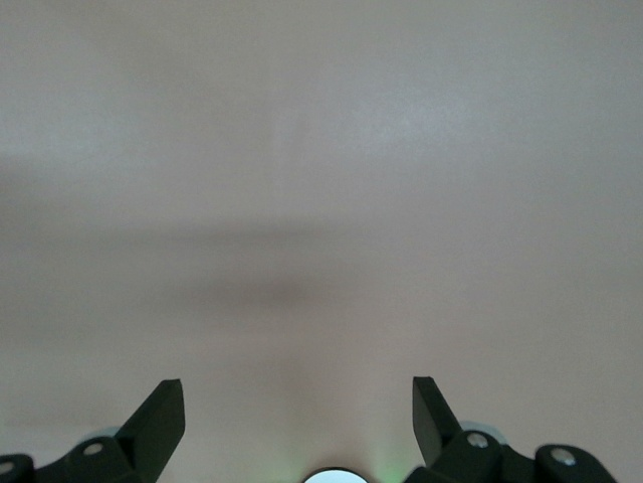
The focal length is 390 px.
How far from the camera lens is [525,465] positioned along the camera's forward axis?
100 millimetres

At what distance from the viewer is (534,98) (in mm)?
547

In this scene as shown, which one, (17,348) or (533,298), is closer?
(533,298)

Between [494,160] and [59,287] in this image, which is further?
[59,287]

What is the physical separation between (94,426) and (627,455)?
93.3cm

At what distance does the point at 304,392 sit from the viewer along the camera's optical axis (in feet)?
2.187

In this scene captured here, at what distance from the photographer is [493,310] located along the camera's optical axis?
2.016ft

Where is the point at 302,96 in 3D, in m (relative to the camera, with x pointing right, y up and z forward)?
(-0.031, 0.215, 0.568)

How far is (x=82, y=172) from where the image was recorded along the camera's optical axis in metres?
0.613

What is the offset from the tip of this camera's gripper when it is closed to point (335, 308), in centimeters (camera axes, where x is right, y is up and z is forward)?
(2.9, -4.6, 46.8)

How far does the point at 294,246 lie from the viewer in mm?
615

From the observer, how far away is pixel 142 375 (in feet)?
2.230

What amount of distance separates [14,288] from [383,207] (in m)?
0.640

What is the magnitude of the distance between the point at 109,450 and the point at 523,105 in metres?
0.617

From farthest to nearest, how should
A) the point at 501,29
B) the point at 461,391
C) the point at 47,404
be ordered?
the point at 47,404, the point at 461,391, the point at 501,29

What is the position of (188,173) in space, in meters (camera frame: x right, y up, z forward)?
(-0.211, 0.108, 0.602)

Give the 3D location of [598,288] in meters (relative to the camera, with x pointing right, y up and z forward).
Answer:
(0.425, -0.070, 0.597)

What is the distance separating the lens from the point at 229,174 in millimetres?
599

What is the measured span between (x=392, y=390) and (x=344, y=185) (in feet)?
1.158

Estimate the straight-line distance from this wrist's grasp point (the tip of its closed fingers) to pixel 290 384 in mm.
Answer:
536

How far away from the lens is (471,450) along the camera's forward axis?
100mm

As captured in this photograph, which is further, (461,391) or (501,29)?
(461,391)

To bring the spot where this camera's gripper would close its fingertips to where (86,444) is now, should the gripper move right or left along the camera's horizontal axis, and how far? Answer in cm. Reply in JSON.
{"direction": "left", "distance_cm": 5.4}

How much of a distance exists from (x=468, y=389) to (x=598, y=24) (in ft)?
1.868

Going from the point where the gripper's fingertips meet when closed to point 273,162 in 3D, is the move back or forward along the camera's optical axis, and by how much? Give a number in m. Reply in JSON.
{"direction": "forward", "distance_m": 0.427}

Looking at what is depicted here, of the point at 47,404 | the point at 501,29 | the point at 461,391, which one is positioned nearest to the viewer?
the point at 501,29

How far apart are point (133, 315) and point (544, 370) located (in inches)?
27.16
